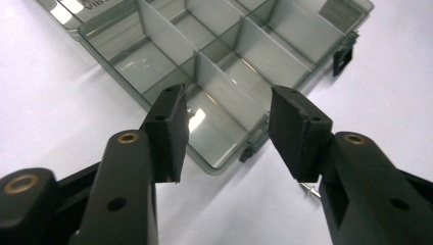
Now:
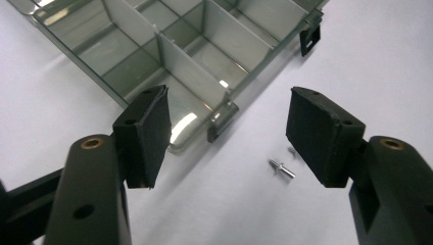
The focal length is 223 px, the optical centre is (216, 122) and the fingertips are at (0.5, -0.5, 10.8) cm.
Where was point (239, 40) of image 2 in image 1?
[274, 59]
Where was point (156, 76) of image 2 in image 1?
[188, 91]
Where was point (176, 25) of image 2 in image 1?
[213, 43]
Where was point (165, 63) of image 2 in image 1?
[199, 79]
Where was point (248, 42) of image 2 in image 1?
[284, 62]
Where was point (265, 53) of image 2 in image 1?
[300, 74]
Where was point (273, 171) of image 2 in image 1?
[304, 193]
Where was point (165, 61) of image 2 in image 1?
[199, 77]
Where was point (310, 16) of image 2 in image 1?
[346, 38]
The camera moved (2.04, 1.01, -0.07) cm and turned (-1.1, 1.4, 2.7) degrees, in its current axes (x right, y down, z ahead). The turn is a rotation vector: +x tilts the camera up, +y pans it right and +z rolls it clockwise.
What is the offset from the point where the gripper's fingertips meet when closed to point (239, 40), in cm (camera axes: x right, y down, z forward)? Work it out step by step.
Same point in image 1: (274, 59)
Lens distortion: small
Without the rotation = (274, 59) rotated by (1.1, -1.4, -2.7) degrees = (265, 52)
Shift in x = 265 − 239 = 26 px
Pixels from centre = 265 − 216 = 49 px
Depth = (focal length × move right − pixels from centre × move ahead) ÷ shift = (223 × 2.04 − 49 × (-0.07)) ÷ 26 = (454.92 − (-3.43)) ÷ 26 = 458.35 ÷ 26 = 17.6 cm
Right of the camera = (x − centre x) × depth ÷ focal length = (239 − 216) × 17.6 ÷ 223 = 1.8 cm
Down from the camera = (y − centre y) × depth ÷ focal length = (40 − 122) × 17.6 ÷ 223 = -6.5 cm
Offset = (right, down, depth) − fingertips = (1.8, -6.5, 17.6) − (0.5, -0.5, 10.8) = (1.3, -6.0, 6.8) cm
Would the fingertips close on that exact spot? no
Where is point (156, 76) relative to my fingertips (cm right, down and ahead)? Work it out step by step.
Same point in image 1: (188, 91)
Lens distortion: small
Without the rotation = (188, 91) rotated by (1.1, -1.4, -2.7) degrees = (181, 88)
Shift in x = 181 − 156 = 25 px
Pixels from centre = 181 − 216 = -35 px
Depth = (focal length × move right − pixels from centre × move ahead) ÷ shift = (223 × 2.04 − (-35) × (-0.07)) ÷ 25 = (454.92 − 2.45) ÷ 25 = 452.47 ÷ 25 = 18.1 cm
Right of the camera = (x − centre x) × depth ÷ focal length = (156 − 216) × 18.1 ÷ 223 = -4.9 cm
Down from the camera = (y − centre y) × depth ÷ focal length = (76 − 122) × 18.1 ÷ 223 = -3.7 cm
Offset = (right, down, depth) − fingertips = (-4.9, -3.7, 18.1) − (0.5, -0.5, 10.8) = (-5.4, -3.2, 7.3) cm
Would the fingertips close on that exact spot? no
